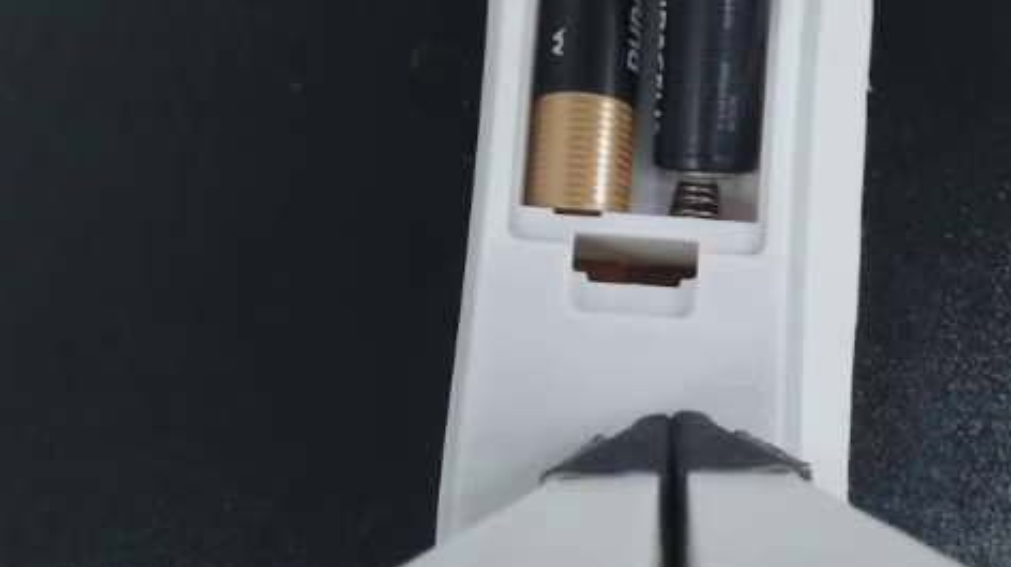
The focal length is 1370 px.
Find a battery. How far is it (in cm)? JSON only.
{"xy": [590, 50], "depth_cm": 17.5}
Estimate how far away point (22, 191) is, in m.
0.20
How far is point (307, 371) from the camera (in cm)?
19.2
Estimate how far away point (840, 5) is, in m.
0.19
